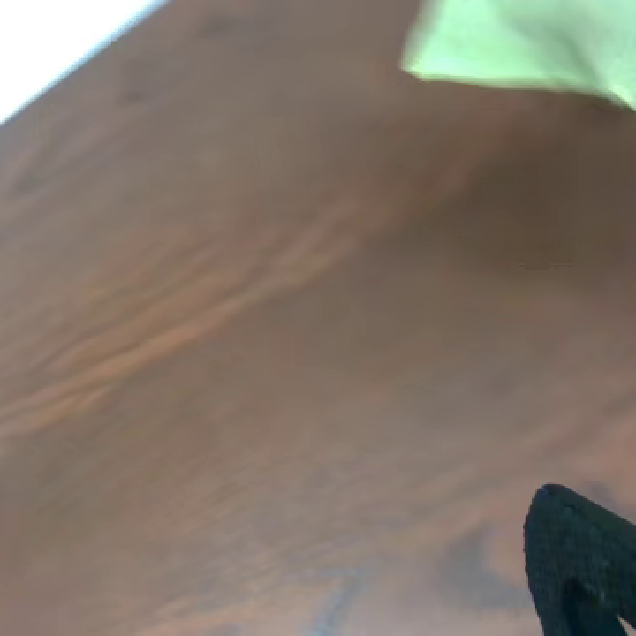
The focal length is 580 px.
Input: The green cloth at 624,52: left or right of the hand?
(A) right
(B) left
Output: (A)
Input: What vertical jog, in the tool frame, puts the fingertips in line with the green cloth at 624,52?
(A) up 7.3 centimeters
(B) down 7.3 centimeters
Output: (A)
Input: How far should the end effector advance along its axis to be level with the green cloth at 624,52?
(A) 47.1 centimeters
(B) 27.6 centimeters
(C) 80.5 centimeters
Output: (B)
